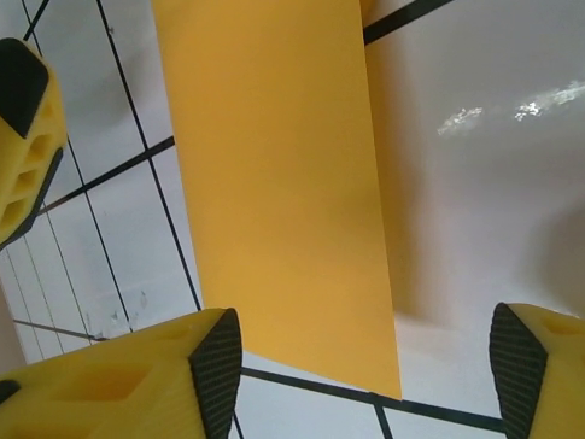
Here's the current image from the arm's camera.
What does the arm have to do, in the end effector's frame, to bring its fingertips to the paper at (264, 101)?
3.0 centimetres left / 2.3 centimetres up / 6.7 centimetres forward.

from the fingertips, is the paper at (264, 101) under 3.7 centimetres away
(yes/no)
No.

